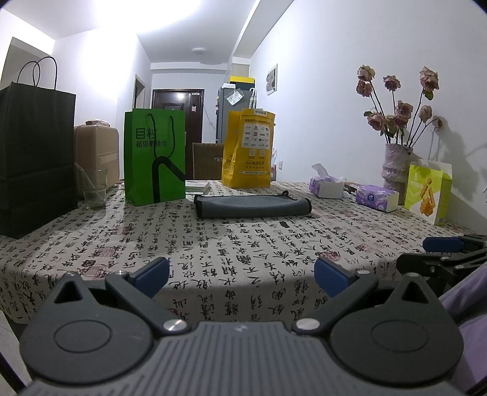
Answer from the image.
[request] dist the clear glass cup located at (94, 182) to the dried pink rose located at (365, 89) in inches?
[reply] 39.0
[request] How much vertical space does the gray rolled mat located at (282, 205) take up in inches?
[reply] 1.4
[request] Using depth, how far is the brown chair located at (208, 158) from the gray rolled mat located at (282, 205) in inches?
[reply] 43.7
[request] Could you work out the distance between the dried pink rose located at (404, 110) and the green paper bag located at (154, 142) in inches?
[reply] 32.9
